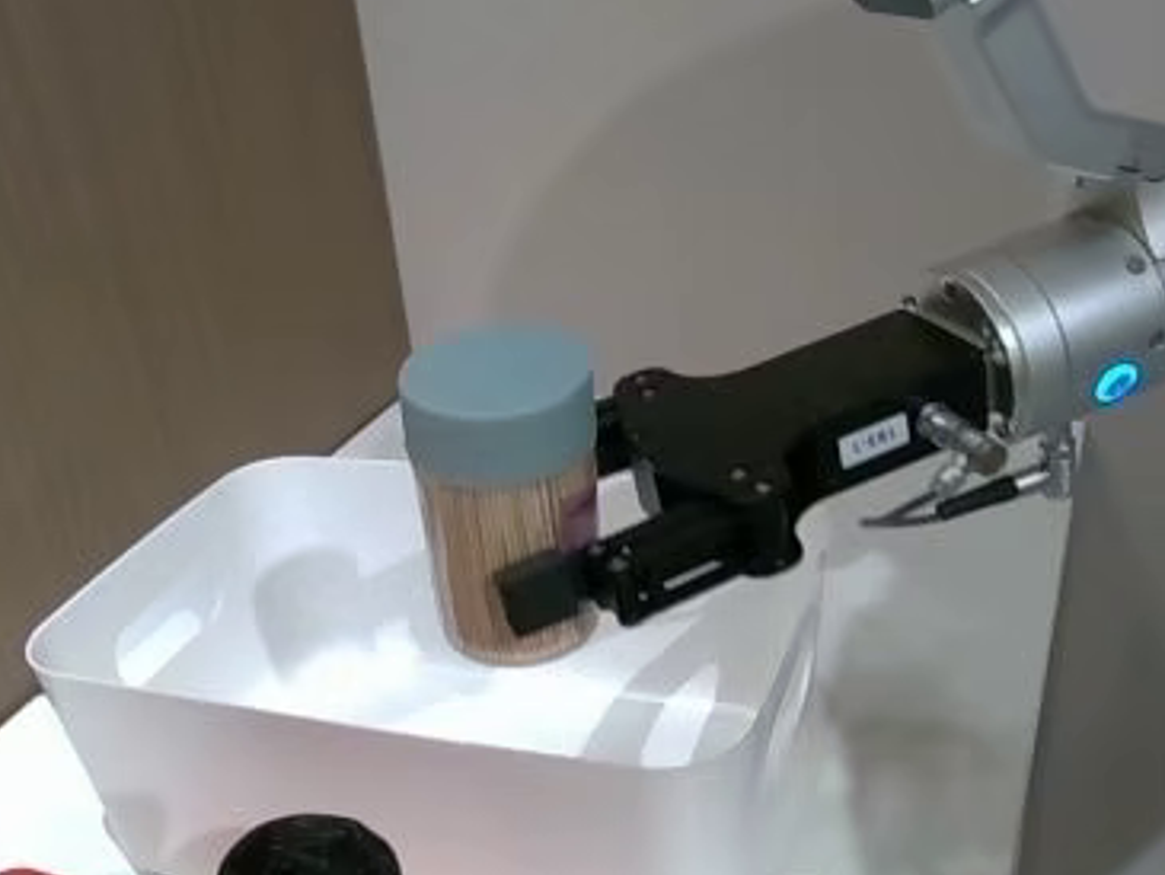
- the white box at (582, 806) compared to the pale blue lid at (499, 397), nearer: the pale blue lid
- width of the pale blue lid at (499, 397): 2.0 inches
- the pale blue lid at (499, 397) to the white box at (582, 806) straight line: 5.9 inches
